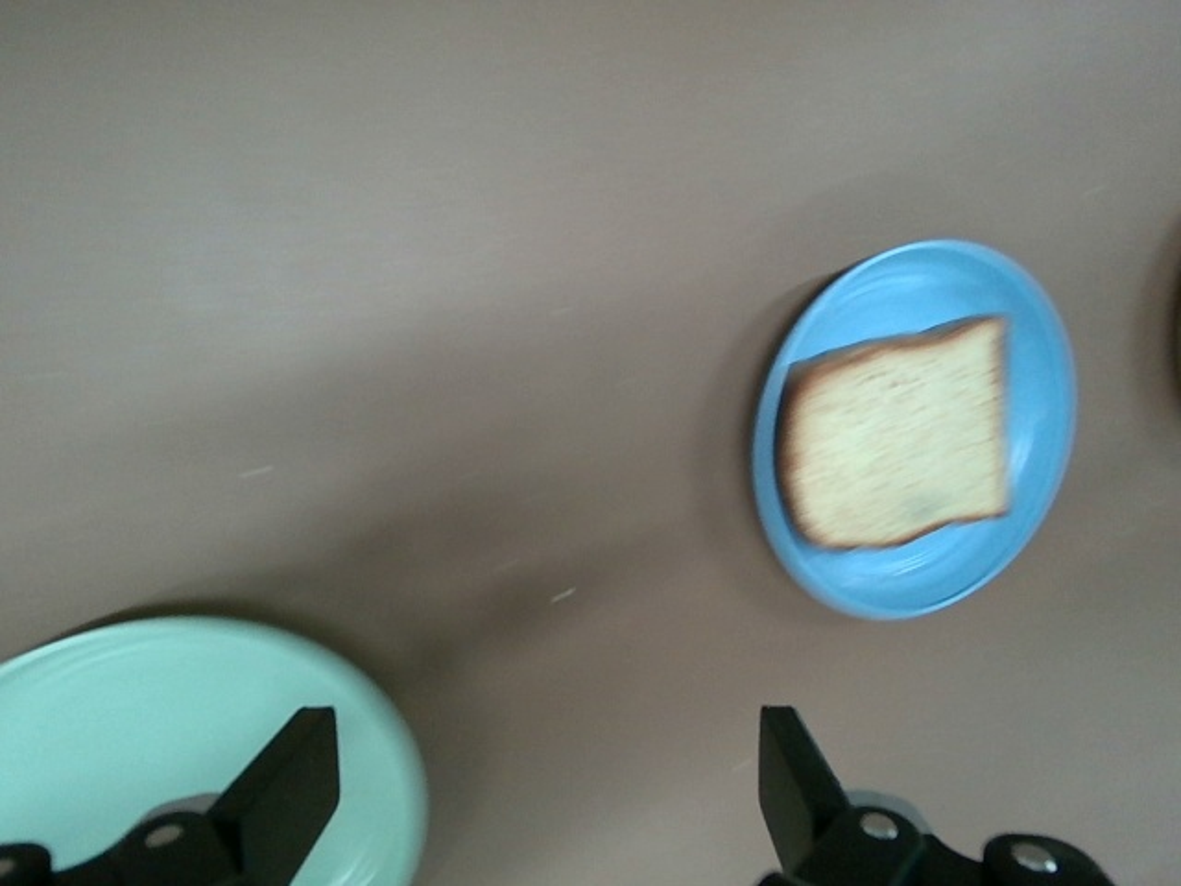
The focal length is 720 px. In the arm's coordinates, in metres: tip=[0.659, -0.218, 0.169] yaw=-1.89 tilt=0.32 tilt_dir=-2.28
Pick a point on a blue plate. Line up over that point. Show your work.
Blue plate: at (1043, 368)
Going straight down, the gripper lands at: (461, 510)
Gap right in the picture: about 0.330 m
Gap up in the picture: about 0.052 m
Picture right, in the arm's axes = (cos(yaw), sin(yaw)) = (cos(-1.89), sin(-1.89)) = (-0.314, -0.949)
Picture up, in the arm's axes = (-sin(yaw), cos(yaw)) = (0.949, -0.314)
Move = gap right * picture right + gap up * picture up = 0.330 * (-0.314, -0.949) + 0.052 * (0.949, -0.314) = (-0.054, -0.329) m
Goal = tip + move = (0.659, -0.218) + (-0.054, -0.329) = (0.605, -0.547) m
Distance to move = sqrt((-0.054)^2 + (-0.329)^2) = 0.333 m
Lined up to begin with (within 0.02 m)? 0.333 >= 0.02, so no
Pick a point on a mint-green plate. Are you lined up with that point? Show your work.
Mint-green plate: at (150, 739)
Going straight down, the gripper lands at: (461, 510)
Gap right in the picture: about -0.137 m
Gap up in the picture: about -0.083 m
Picture right, in the arm's axes = (cos(yaw), sin(yaw)) = (cos(-1.89), sin(-1.89)) = (-0.314, -0.949)
Picture up, in the arm's axes = (-sin(yaw), cos(yaw)) = (0.949, -0.314)
Move = gap right * picture right + gap up * picture up = -0.137 * (-0.314, -0.949) + (-0.083) * (0.949, -0.314) = (-0.036, 0.156) m
Goal = tip + move = (0.659, -0.218) + (-0.036, 0.156) = (0.623, -0.062) m
Distance to move = sqrt((-0.036)^2 + 0.156^2) = 0.160 m
Lined up (within 0.02 m)? 0.160 >= 0.02, so no
